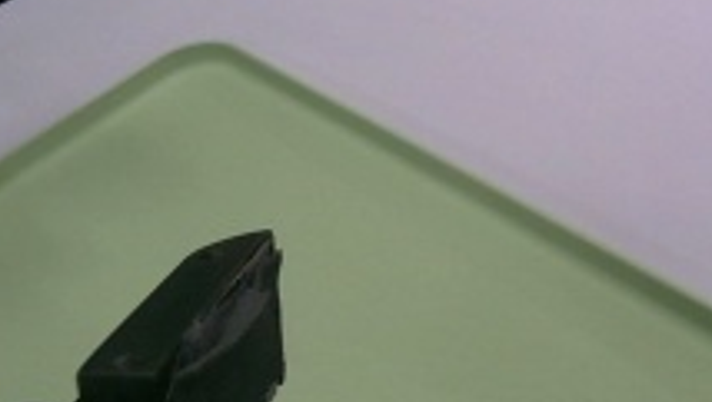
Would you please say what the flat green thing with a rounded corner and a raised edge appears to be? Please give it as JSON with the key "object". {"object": "tray"}
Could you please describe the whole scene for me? The photo looks at the corner of a light green tray resting on a pale, lilac-grey surface. A dark, worn-looking gripper fingertip reaches in from the bottom left. The part of the tray in view appears empty.
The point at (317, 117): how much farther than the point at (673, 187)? 8.7 cm
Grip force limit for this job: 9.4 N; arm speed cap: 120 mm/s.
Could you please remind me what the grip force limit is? 9.4 N
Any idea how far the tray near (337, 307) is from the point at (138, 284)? 9.8 cm
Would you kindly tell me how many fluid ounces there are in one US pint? There are 16 US fluid ounces in one US pint.
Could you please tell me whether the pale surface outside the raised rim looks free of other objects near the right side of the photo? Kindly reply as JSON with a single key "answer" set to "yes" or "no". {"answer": "yes"}
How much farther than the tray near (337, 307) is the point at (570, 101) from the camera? 5.0 cm
